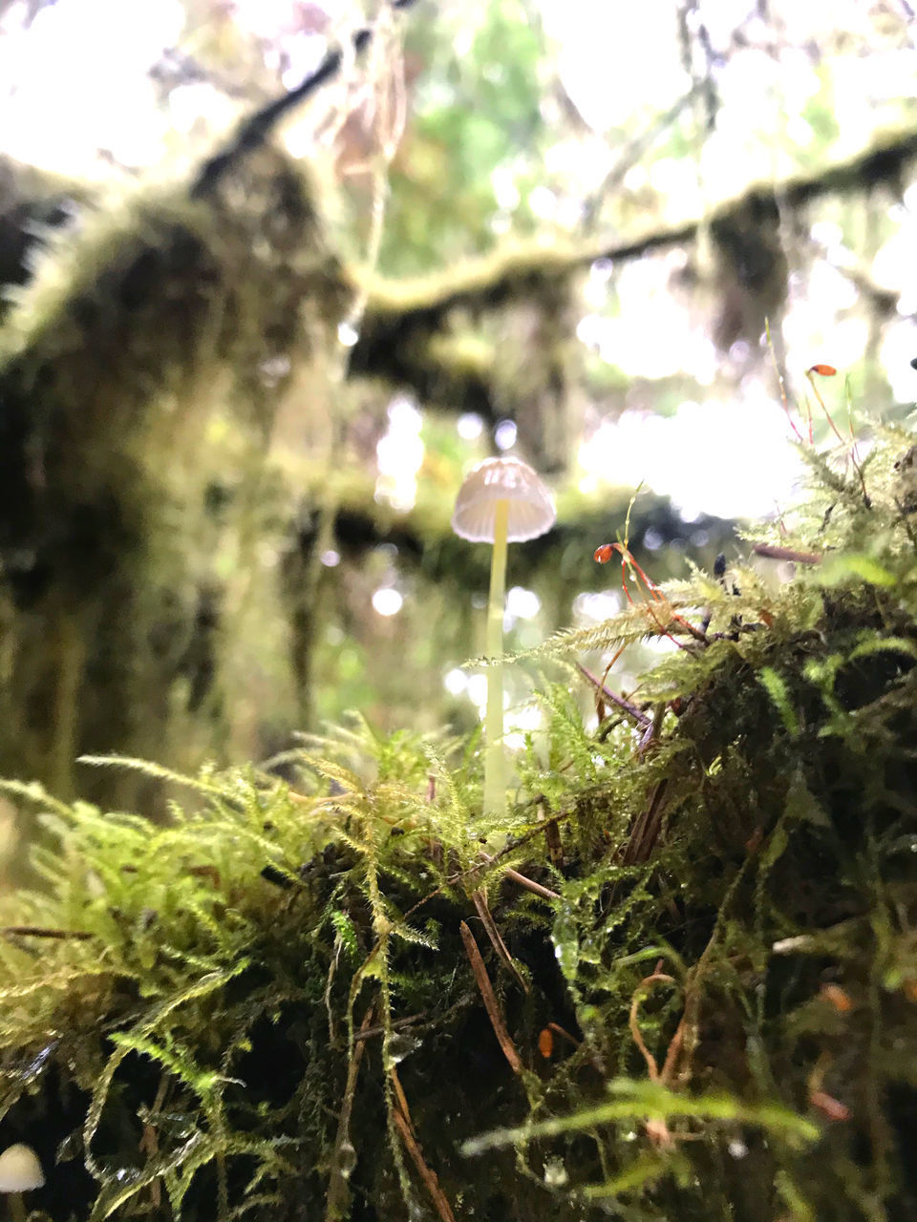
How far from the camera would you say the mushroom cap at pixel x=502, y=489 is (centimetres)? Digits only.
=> 8
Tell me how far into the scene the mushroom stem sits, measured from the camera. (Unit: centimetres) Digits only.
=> 7
